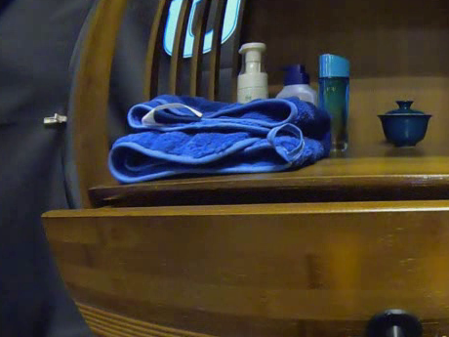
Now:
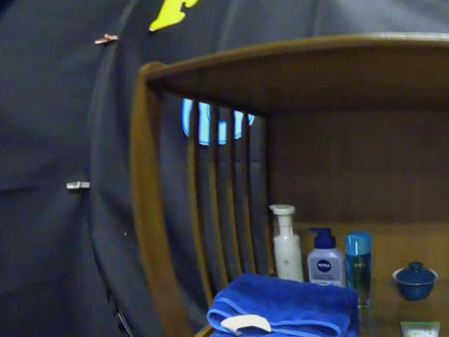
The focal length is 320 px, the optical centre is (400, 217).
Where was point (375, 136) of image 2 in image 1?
[359, 0]
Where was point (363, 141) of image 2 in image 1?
[347, 4]
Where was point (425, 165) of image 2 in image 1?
[412, 23]
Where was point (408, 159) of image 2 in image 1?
[394, 18]
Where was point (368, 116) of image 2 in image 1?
out of view
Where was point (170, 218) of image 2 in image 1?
hidden
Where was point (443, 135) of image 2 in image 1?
out of view
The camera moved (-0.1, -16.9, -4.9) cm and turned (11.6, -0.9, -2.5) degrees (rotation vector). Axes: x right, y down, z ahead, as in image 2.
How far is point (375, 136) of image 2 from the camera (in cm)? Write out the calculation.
Match in image 1: (359, 0)
Lens distortion: too large to triangulate
Depth by eye: about 54.9 cm
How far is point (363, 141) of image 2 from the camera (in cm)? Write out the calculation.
Match in image 1: (347, 4)
Lens distortion: too large to triangulate
Depth by eye: about 55.0 cm
